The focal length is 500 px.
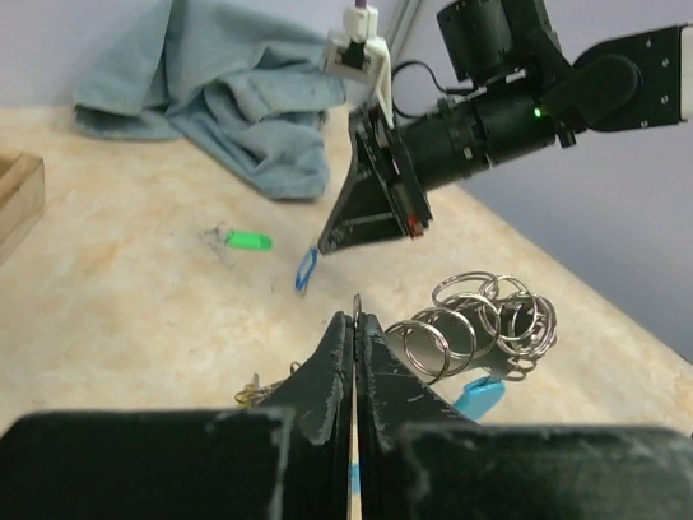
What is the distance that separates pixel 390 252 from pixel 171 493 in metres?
0.550

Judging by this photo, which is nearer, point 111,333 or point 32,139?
point 111,333

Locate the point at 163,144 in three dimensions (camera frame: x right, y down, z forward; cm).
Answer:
(-21.3, -13.5, 58.3)

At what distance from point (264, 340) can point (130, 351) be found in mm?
102

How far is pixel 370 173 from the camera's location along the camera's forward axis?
0.367 metres

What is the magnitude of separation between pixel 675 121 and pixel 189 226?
1.338 ft

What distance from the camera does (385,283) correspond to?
0.528m

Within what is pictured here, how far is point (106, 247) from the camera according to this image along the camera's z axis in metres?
0.431

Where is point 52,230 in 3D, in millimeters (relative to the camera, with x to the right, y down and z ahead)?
(-251, -26, 426)

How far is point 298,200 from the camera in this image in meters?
0.590

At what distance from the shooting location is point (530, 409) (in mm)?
457

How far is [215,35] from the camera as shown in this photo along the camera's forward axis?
575 mm

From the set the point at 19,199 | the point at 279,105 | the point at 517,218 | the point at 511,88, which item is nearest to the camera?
the point at 511,88

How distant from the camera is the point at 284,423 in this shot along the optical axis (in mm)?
36

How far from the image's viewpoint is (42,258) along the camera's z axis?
0.399m

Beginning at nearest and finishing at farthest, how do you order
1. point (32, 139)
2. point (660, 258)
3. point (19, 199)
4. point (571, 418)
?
point (19, 199), point (571, 418), point (32, 139), point (660, 258)

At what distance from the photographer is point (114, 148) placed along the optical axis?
1.789 feet

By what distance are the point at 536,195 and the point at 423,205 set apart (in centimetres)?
47.2

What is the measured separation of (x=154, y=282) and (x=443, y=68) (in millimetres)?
625

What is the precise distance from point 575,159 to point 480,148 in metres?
0.440

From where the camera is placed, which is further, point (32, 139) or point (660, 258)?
point (660, 258)

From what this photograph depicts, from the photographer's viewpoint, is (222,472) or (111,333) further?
(111,333)

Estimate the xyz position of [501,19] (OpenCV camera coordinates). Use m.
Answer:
(0.104, -0.161, 0.331)
